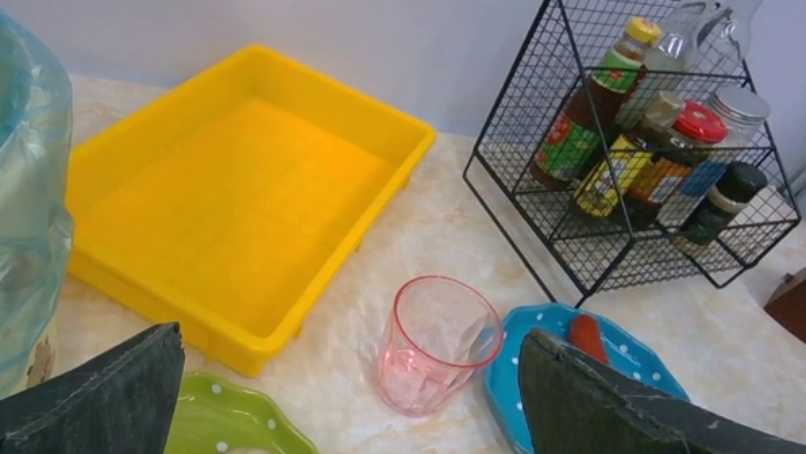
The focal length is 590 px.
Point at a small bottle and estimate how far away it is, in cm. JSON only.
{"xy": [741, 181], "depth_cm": 58.5}
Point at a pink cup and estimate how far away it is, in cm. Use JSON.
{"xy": [443, 326], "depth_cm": 46.8}
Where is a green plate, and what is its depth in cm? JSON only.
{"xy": [228, 415], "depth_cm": 41.7}
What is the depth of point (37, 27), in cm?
64.9
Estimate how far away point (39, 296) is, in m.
0.265
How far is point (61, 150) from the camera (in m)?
0.242
